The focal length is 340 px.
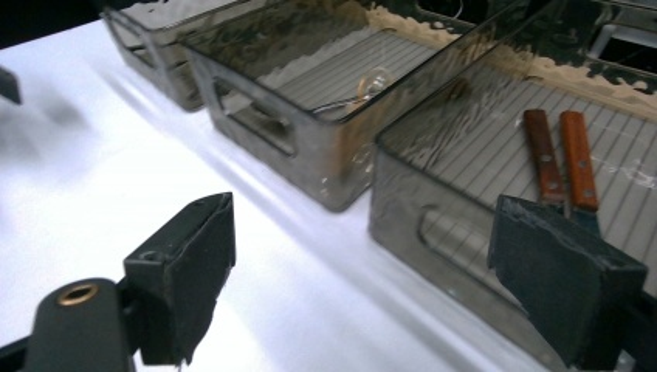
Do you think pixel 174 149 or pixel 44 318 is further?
pixel 174 149

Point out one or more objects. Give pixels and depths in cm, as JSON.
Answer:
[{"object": "bin wall", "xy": [434, 210], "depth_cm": 15.1}, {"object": "knives", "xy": [578, 158], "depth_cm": 23.3}]

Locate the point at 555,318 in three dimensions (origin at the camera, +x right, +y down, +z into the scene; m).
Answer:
(0.049, 0.028, 0.071)

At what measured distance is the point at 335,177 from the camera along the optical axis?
0.667 feet

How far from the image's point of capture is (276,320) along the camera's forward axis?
181 mm

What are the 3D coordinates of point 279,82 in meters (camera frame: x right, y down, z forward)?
(-0.048, -0.101, 0.330)

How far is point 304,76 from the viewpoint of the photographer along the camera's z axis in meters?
0.342

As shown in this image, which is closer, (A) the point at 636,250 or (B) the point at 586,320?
(B) the point at 586,320

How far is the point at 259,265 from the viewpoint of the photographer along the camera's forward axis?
0.203 metres

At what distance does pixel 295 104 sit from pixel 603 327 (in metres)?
0.155

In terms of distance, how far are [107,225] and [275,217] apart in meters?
0.116

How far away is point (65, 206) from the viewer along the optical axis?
0.796ft

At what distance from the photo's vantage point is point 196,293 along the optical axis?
2.74 inches

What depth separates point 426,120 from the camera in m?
0.191

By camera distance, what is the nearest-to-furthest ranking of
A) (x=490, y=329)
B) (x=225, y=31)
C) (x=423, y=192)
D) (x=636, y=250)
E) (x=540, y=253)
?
(x=540, y=253)
(x=423, y=192)
(x=490, y=329)
(x=636, y=250)
(x=225, y=31)

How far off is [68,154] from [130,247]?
0.131m

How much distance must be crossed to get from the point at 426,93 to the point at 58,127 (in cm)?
32.6

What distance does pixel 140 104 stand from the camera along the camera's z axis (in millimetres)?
326
